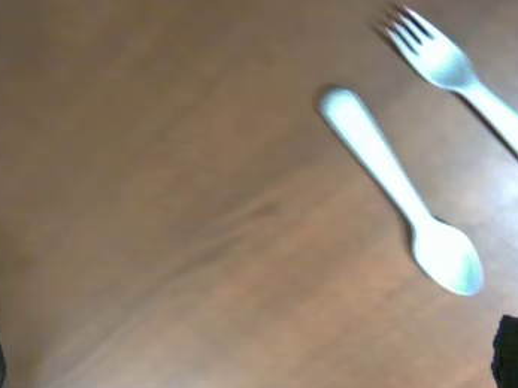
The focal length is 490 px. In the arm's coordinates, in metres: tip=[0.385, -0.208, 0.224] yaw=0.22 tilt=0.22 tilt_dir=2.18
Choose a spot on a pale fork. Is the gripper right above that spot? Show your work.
Pale fork: pixel (438, 58)
Going straight down, the gripper lands at: (267, 144)
Offset right in the picture: about 0.102 m
Offset up in the picture: about 0.056 m
Picture right, in the arm's axes = (cos(yaw), sin(yaw)) = (cos(0.22), sin(0.22)) = (0.976, 0.218)
Picture up, in the arm's axes = (-sin(yaw), cos(yaw)) = (-0.218, 0.976)
Move = offset right * picture right + offset up * picture up = 0.102 * (0.976, 0.218) + 0.056 * (-0.218, 0.976) = (0.087, 0.077) m
New position = tip + move = (0.385, -0.208) + (0.087, 0.077) = (0.472, -0.131) m
Length of the move = sqrt(0.087^2 + 0.077^2) = 0.116 m
Lined up (within 0.02 m)? 0.116 >= 0.02, so no
